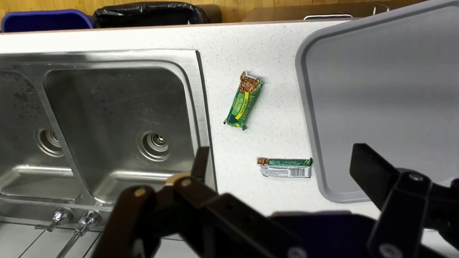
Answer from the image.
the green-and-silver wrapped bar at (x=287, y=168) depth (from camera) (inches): 24.7
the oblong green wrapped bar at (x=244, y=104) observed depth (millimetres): 545
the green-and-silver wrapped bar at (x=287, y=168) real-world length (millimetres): 118
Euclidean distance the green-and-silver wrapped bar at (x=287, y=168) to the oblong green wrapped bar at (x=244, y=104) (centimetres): 19.9
